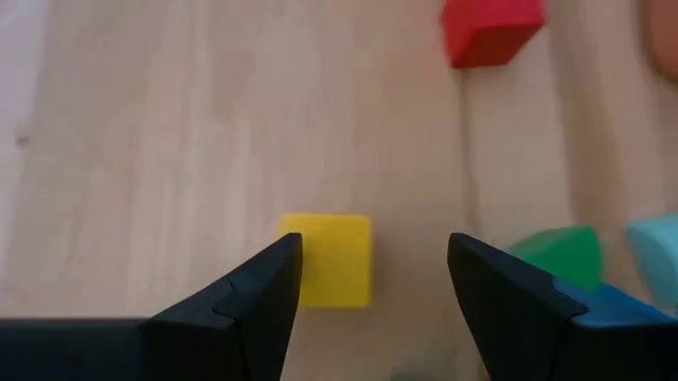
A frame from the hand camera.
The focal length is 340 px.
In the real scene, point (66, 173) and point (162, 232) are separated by 5 cm, point to point.
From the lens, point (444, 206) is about 15 cm away.
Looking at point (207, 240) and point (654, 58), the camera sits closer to point (207, 240).
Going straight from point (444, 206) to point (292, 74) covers 9 cm.
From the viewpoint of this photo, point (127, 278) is 13 cm away.
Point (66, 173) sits 14 cm from the camera.
